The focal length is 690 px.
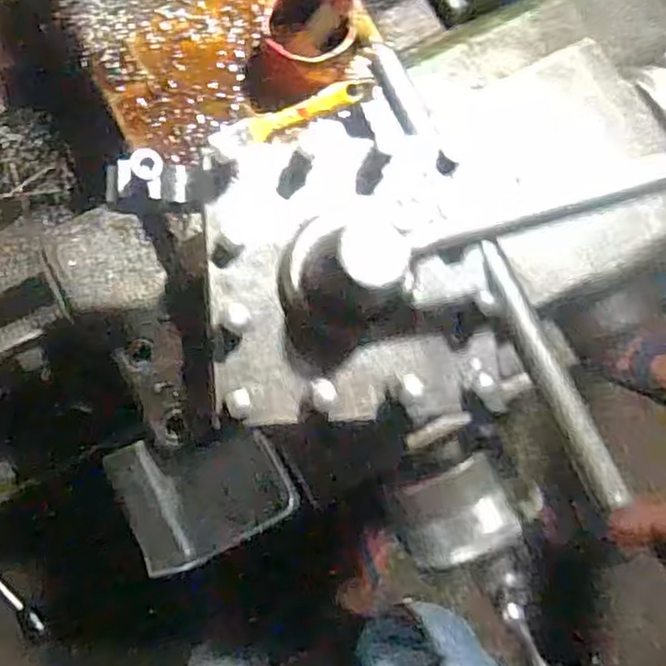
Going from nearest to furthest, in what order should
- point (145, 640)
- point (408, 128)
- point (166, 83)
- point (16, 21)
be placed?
1. point (408, 128)
2. point (166, 83)
3. point (16, 21)
4. point (145, 640)

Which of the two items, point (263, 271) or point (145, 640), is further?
point (145, 640)

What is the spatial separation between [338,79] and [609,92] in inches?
7.25

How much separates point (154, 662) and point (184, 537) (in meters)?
1.007

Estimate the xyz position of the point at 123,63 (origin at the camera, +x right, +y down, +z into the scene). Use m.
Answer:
(-0.158, -0.204, 0.488)

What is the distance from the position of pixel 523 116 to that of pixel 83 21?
0.332 meters

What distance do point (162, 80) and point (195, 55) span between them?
0.033 m

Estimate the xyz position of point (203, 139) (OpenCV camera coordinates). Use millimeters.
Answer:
(-95, -142, 489)

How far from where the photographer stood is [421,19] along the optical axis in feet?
2.031

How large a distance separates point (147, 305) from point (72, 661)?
3.688 feet

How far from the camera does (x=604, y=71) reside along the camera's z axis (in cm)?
47.6

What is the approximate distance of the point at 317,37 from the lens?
0.467m

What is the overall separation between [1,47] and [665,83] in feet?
1.759

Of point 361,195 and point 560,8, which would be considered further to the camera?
point 560,8

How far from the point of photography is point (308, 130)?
1.619 ft

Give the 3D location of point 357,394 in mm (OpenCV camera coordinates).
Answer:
(10, 27, 343)

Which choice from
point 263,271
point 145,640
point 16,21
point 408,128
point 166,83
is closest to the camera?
point 263,271

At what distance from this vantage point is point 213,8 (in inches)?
19.81

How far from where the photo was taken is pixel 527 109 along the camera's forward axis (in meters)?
0.487

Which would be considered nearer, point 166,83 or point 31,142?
point 166,83

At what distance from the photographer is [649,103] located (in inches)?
18.52

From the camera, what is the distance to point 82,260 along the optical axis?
1.717 ft

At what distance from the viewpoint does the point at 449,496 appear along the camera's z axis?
20.95 inches
